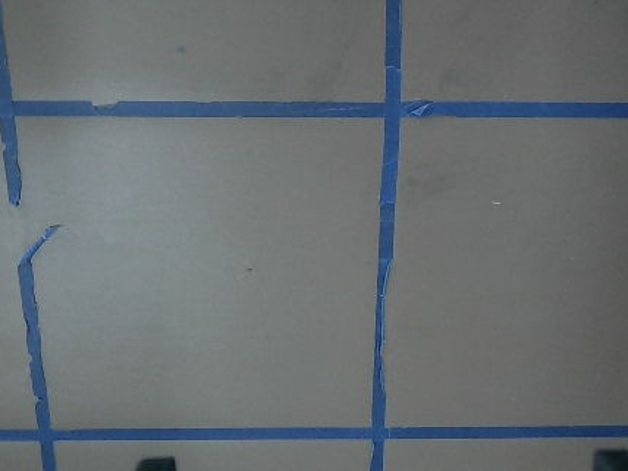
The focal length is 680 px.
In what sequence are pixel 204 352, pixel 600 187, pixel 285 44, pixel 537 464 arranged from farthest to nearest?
pixel 537 464 → pixel 204 352 → pixel 600 187 → pixel 285 44

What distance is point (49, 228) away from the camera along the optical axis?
0.454 meters

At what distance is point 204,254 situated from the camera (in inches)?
18.12

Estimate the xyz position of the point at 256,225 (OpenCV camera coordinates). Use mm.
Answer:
(-38, -7, 454)

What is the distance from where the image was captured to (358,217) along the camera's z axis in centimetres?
45.3

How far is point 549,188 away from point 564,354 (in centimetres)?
12.5

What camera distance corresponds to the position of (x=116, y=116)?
43.1 cm

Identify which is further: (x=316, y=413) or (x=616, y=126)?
(x=316, y=413)

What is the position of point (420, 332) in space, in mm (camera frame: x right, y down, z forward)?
(75, 68, 480)

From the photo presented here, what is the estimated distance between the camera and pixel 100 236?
0.456 metres

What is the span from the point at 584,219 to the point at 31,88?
36.8cm

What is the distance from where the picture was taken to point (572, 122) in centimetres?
43.4

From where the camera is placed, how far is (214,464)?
0.512 meters

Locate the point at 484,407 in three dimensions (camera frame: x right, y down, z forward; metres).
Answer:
(0.125, 0.126, 0.499)

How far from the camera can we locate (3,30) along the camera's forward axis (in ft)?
1.360

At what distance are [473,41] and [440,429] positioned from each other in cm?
27.7

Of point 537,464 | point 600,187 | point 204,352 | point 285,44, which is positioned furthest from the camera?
point 537,464

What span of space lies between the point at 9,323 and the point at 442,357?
303 mm

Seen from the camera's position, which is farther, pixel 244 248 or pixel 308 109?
pixel 244 248

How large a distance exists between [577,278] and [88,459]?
376 mm

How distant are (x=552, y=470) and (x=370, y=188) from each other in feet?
0.864

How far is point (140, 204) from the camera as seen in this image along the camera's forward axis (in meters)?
0.449
